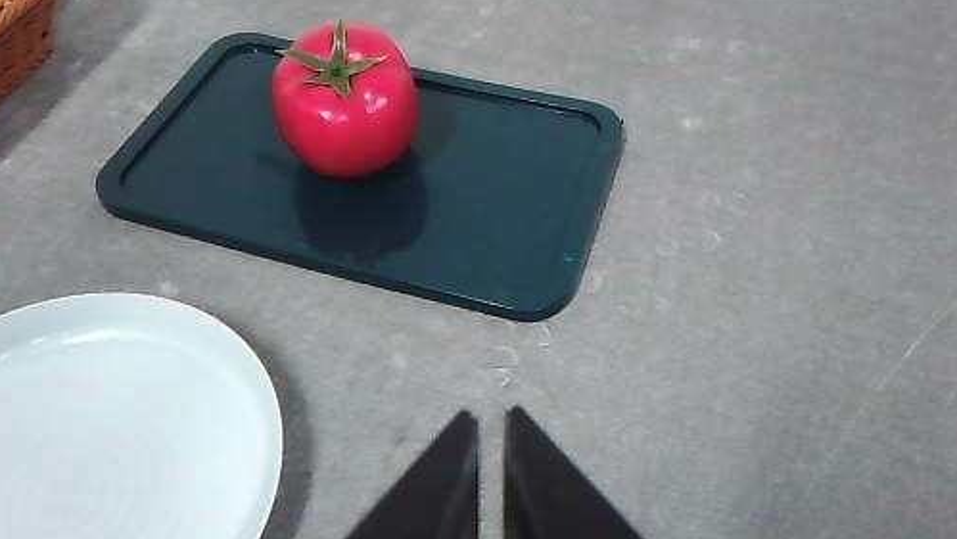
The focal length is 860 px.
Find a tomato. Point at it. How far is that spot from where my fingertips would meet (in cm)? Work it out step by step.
Where the fingertips would meet: at (494, 439), depth ≈ 12.3 cm
Tomato: at (346, 98), depth ≈ 43.4 cm
Ahead = object depth − fingertip depth = 43.4 − 12.3 = 31.1 cm
Right of the fingertips ≈ -7.2 cm
Down from the fingertips ≈ -9.6 cm
Distance = √(ahead² + right² + down²) = √(31.1² + (-7.2)² + (-9.6)²) = 33.3 cm
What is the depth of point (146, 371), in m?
0.391
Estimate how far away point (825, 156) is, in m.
0.494
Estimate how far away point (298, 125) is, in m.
0.436
